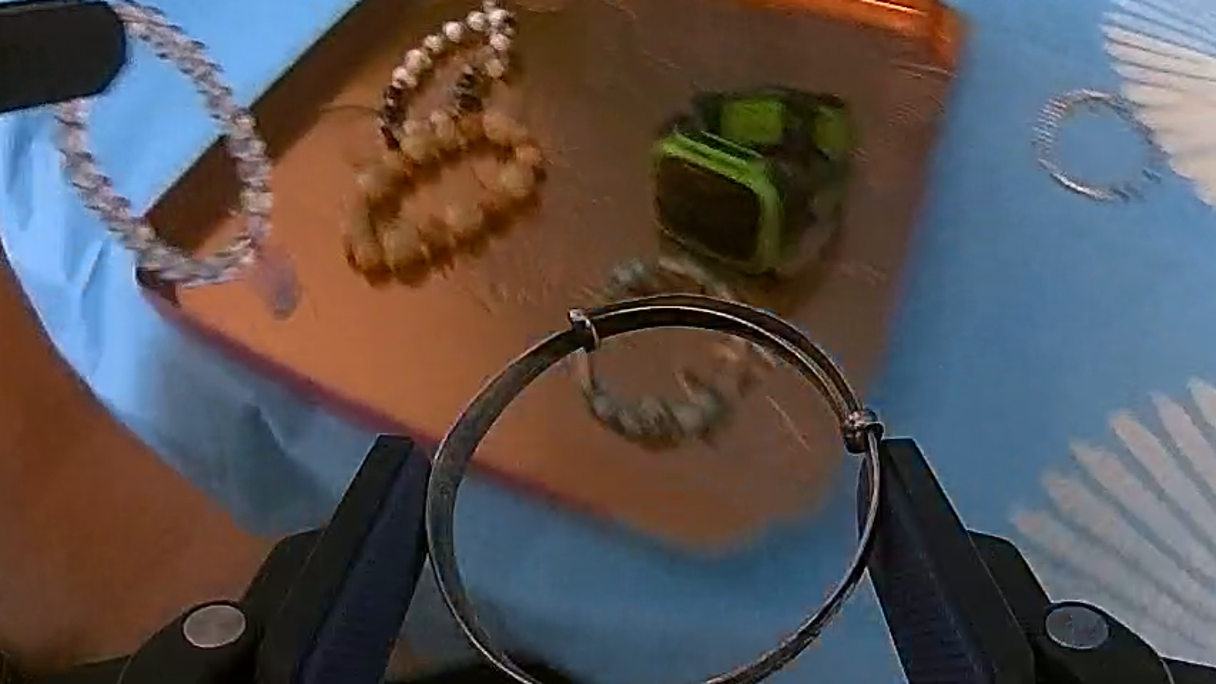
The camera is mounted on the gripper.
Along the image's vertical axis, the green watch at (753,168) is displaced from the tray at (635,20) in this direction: down.
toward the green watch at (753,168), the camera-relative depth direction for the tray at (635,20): closer
